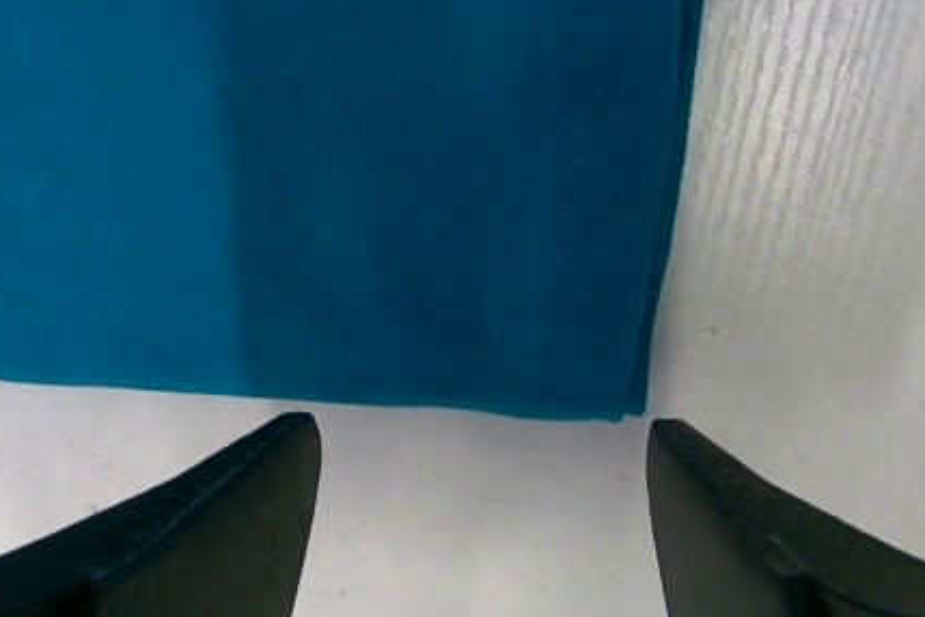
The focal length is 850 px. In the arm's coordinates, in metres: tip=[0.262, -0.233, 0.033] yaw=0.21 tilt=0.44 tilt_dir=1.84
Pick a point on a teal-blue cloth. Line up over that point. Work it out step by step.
Teal-blue cloth: at (227, 100)
Spot straight below the gripper: (485, 408)
Gap right in the image ≈ -0.039 m
Gap up in the image ≈ 0.056 m
Image right, in the arm's axes = (cos(yaw), sin(yaw)) = (cos(0.21), sin(0.21)) = (0.978, 0.208)
Image up, in the arm's axes = (-sin(yaw), cos(yaw)) = (-0.208, 0.978)
Move = gap right × image right + gap up × image up = -0.039 × (0.978, 0.208) + 0.056 × (-0.208, 0.978) = (-0.050, 0.047) m
New position = tip + move = (0.262, -0.233) + (-0.050, 0.047) = (0.212, -0.186) m
Length of the move = √((-0.050)² + 0.047²) = 0.069 m
Lined up before the move (within 0.02 m)? 0.069 ≥ 0.02, so no
